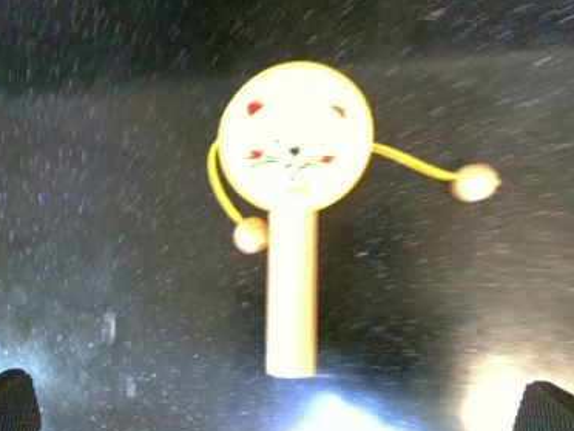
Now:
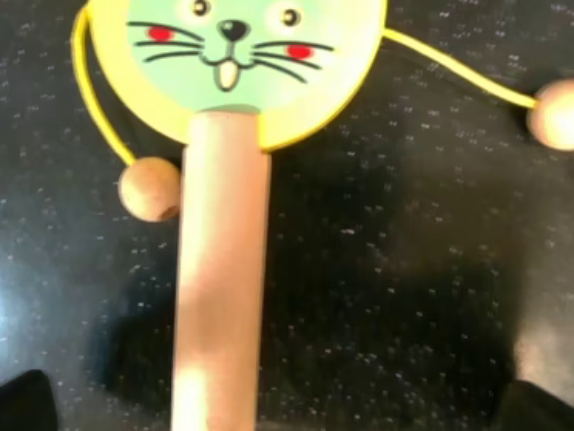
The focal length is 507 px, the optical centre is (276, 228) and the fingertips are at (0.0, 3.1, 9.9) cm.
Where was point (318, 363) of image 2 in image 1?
[351, 334]
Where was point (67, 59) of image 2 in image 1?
[203, 168]
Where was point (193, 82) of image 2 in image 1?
[275, 177]
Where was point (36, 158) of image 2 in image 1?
[184, 222]
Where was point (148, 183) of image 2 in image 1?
[251, 230]
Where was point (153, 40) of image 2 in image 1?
[254, 156]
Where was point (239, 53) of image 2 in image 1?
[298, 161]
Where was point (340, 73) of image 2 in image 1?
[351, 168]
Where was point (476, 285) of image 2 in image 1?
[439, 280]
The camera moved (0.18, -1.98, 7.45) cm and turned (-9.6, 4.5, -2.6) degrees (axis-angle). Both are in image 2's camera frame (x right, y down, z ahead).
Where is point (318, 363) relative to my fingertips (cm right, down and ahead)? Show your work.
In image 1: (351, 334)
Lens distortion: small
With the camera's turn undone = (351, 334) rotated by (9.6, -4.5, 2.6) degrees = (307, 249)
Parallax in y = 249 − 363 = -114 px
Pixels from centre = 249 − 228 = 21 px
Depth = (focal length × move down − pixels from centre × move ahead) ÷ parallax = (507 × (-1.98) − 21 × 7.45) ÷ (-114) = (-1003.86 − 156.45) ÷ (-114) = -1160.31 ÷ (-114) = 10.2 cm
Right of the camera = (x − centre x) × depth ÷ focal length = (318 − 276) × 10.2 ÷ 507 = 0.8 cm
Down from the camera = (y − centre y) × depth ÷ focal length = (363 − 228) × 10.2 ÷ 507 = 2.7 cm
Offset = (right, down, depth) − fingertips = (0.8, 2.7, 10.2) − (0.0, 3.1, 9.9) = (0.8, -0.4, 0.3) cm
Is that point where the fingertips would close? yes
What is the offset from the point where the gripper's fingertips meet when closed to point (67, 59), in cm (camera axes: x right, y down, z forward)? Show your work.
In image 1: (203, 168)
Lens distortion: small
With the camera's turn undone = (203, 168) rotated by (9.6, -4.5, 2.6) degrees = (163, 73)
Parallax in x = 163 − 67 = 96 px
Pixels from centre = 163 − 276 = -113 px
Depth = (focal length × move right − pixels from centre × move ahead) ÷ parallax = (507 × 0.18 − (-113) × 7.45) ÷ 96 = (91.26 − (-841.85)) ÷ 96 = 933.11 ÷ 96 = 9.7 cm
Right of the camera = (x − centre x) × depth ÷ focal length = (67 − 276) × 9.7 ÷ 507 = -4.0 cm
Down from the camera = (y − centre y) × depth ÷ focal length = (59 − 228) × 9.7 ÷ 507 = -3.2 cm
Offset = (right, down, depth) − fingertips = (-4.0, -3.2, 9.7) − (0.0, 3.1, 9.9) = (-4.0, -6.3, -0.2) cm
Is that point where the fingertips would close? no
